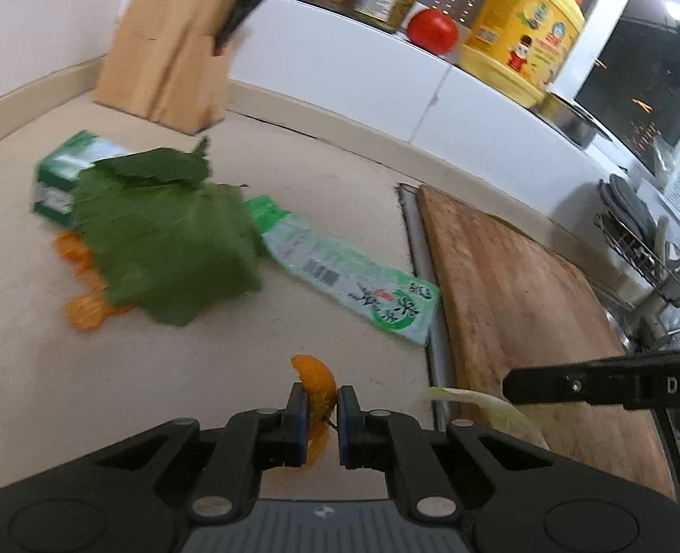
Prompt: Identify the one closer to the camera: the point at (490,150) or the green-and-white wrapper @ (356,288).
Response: the green-and-white wrapper @ (356,288)

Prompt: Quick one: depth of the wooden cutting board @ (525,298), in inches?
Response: 13.7 inches

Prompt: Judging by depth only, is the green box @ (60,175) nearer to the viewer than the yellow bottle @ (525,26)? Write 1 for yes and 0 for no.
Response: 1

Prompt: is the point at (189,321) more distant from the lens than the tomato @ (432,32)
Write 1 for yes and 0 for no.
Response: 0

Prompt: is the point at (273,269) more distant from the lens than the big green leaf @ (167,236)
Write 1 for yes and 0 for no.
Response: 1

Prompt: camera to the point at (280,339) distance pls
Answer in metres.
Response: 0.225 metres

